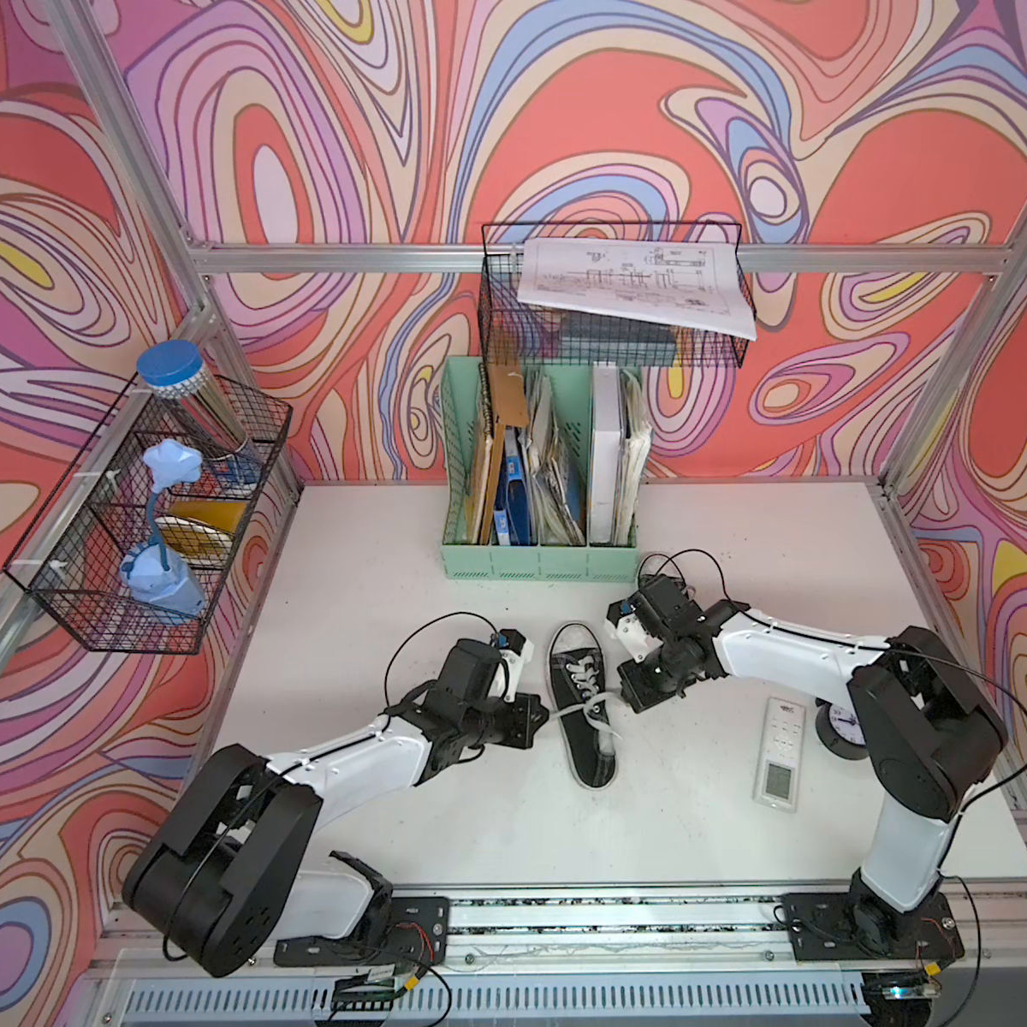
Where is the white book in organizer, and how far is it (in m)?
(599, 532), 1.101 m
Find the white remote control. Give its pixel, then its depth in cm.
(777, 767), 85.8 cm
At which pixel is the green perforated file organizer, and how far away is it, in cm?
(460, 560), 104.0 cm
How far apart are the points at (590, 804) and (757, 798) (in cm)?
22.5
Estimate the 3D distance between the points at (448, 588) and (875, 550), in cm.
76.7
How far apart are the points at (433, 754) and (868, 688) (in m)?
0.41
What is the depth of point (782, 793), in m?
0.84
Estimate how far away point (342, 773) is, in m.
0.52
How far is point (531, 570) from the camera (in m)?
1.06
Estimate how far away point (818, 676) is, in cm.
56.2
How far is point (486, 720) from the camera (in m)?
0.75
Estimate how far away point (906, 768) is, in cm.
49.2
